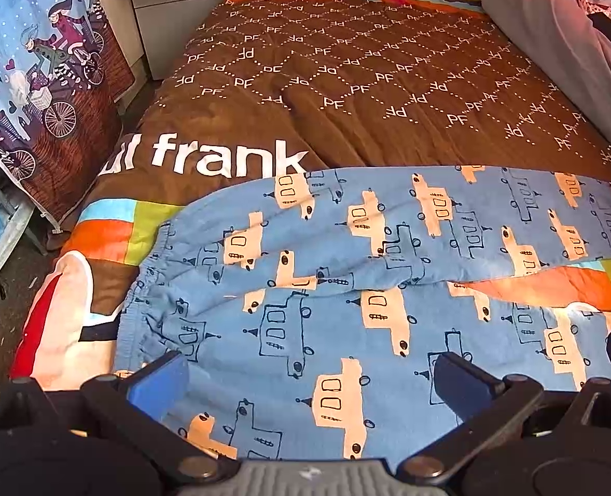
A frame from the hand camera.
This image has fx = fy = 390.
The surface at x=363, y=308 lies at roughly 0.349 meters from the camera.
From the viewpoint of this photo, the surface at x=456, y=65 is 0.661 meters away.
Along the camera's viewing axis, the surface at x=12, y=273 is 0.839 meters out.
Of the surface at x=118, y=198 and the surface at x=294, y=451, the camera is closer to the surface at x=294, y=451.
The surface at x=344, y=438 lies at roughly 0.274 meters from the camera.
